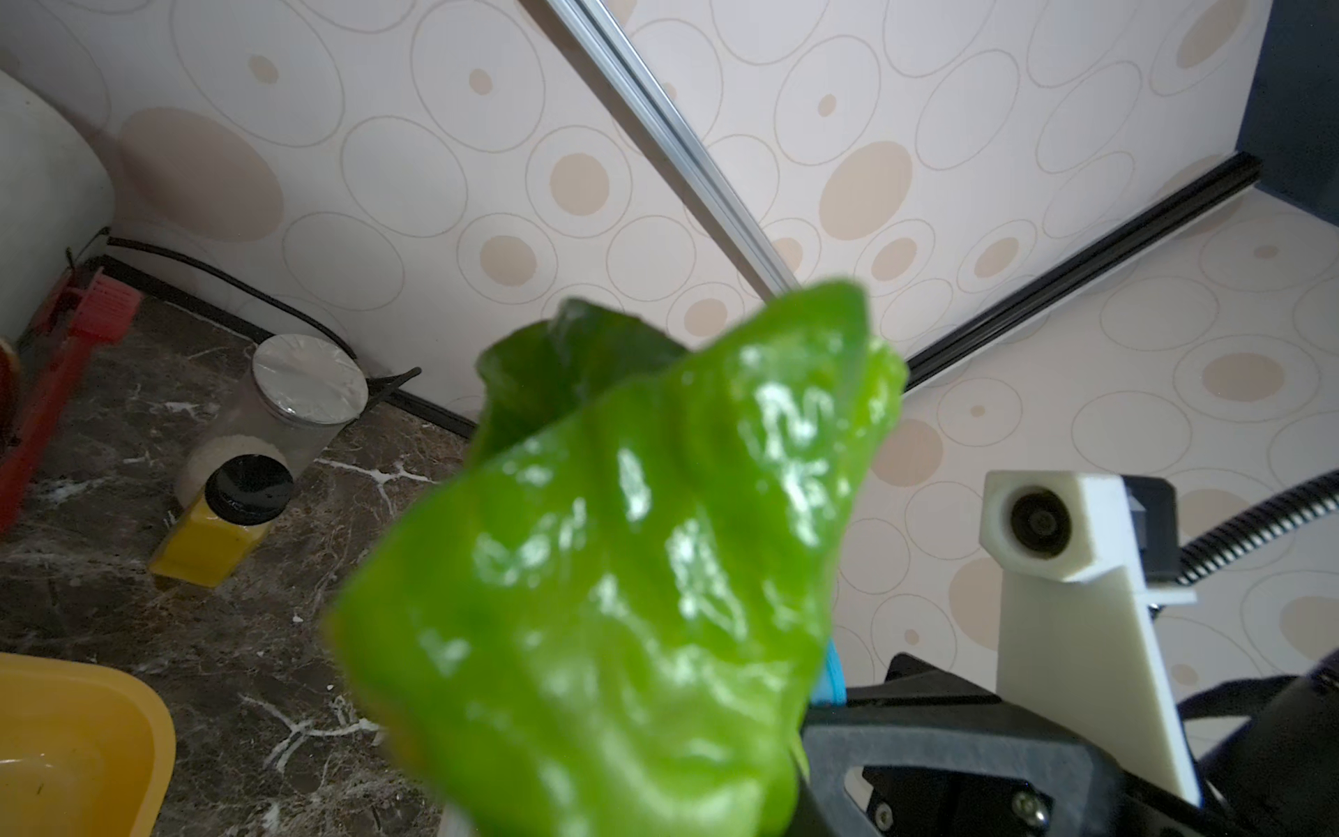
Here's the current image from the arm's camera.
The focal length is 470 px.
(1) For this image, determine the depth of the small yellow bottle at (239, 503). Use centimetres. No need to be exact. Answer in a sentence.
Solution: The estimated depth of the small yellow bottle at (239, 503) from the camera is 29 cm.
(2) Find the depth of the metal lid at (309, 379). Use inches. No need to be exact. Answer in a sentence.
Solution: The metal lid at (309, 379) sits 13 in from the camera.
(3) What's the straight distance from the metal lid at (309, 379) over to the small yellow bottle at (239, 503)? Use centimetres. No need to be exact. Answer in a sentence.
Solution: A straight line from the metal lid at (309, 379) to the small yellow bottle at (239, 503) would be 8 cm long.
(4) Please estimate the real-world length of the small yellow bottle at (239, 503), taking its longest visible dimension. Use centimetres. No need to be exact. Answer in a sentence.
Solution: Based on the photo, the length of the small yellow bottle at (239, 503) is estimated at 11 cm.
